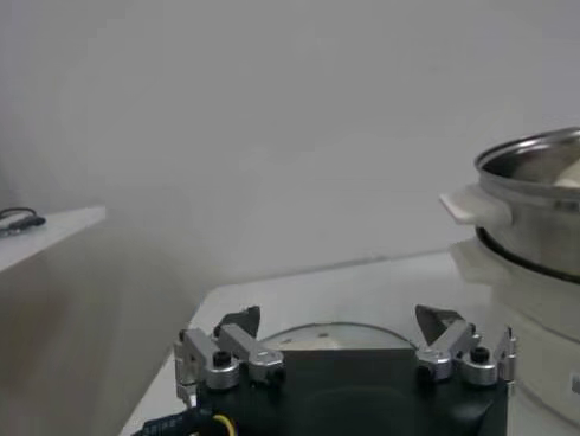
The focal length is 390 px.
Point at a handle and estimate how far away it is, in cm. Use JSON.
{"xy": [476, 209], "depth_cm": 34.6}
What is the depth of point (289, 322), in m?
0.600
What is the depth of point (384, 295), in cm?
61.8
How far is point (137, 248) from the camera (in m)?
0.749
